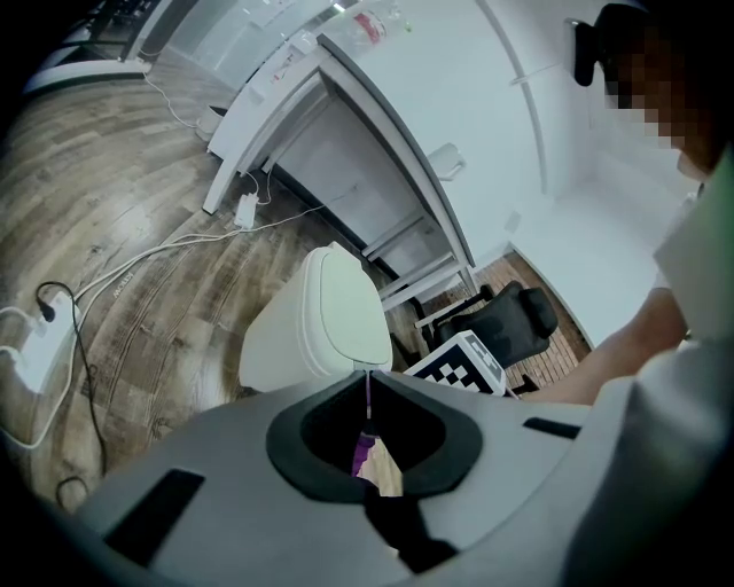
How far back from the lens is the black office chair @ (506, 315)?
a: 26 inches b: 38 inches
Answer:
b
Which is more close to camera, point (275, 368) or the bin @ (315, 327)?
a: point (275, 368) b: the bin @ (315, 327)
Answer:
b
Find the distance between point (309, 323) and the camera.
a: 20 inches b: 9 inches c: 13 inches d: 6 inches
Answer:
b
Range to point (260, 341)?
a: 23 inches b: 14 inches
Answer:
b
